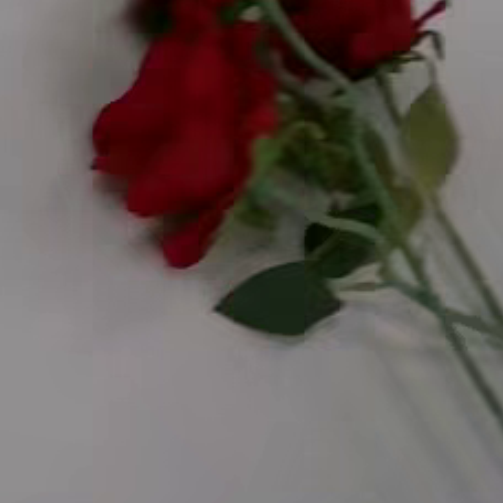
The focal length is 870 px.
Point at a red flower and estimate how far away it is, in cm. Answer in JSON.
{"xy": [188, 129], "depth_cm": 31.2}
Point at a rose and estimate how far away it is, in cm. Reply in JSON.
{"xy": [358, 5], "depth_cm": 39.9}
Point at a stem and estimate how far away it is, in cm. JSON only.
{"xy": [265, 5], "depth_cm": 37.5}
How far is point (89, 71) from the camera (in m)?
0.380
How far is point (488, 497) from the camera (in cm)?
39.1
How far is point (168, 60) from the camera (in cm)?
32.0
